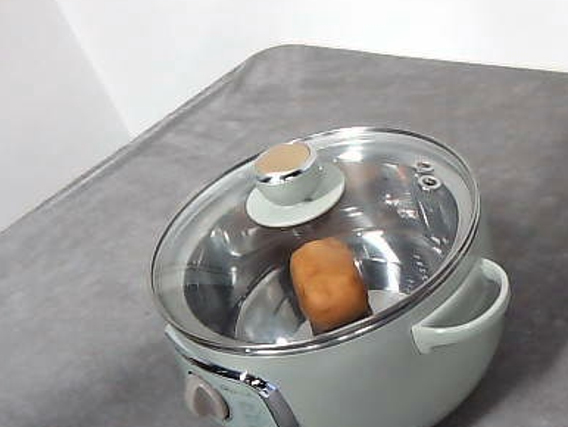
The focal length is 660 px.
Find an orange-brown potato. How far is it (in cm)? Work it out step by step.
Location: (325, 277)
Edge pixels: (297, 295), (357, 271)
Apparent span = sqrt((357 - 297)^2 + (295 - 271)^2) = 65 px
Actual span ≈ 4.8 cm
Distance from the camera = focal length * actual span / apparent span = 660 * 4.8 / 65 = 48.7 cm
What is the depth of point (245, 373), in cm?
41.6
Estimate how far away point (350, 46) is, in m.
0.996
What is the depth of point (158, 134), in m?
0.951
